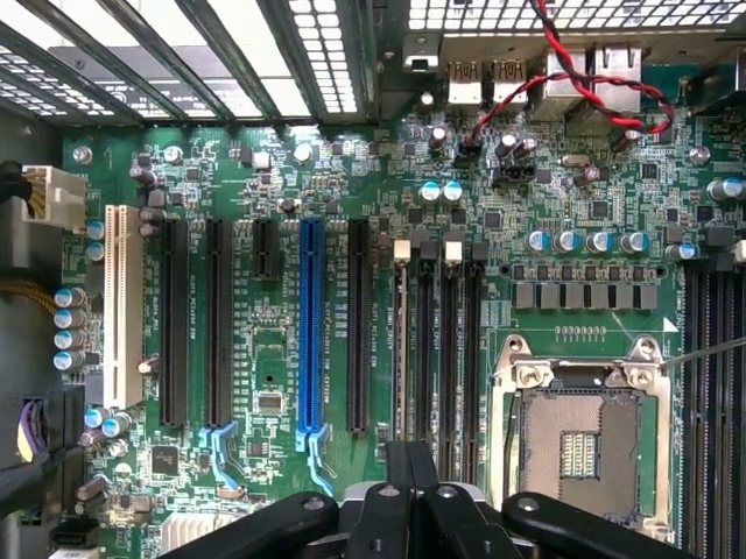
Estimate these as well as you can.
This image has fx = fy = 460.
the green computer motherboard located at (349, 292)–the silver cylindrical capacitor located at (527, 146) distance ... 9 centimeters
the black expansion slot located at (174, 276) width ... 1 centimeter
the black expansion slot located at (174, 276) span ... 9 centimeters
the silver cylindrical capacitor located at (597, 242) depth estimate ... 19 centimeters
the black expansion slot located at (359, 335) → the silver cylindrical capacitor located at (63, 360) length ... 13 centimeters
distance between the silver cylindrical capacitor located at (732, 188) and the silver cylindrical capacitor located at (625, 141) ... 5 centimeters
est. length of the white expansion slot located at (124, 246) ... 8 centimeters
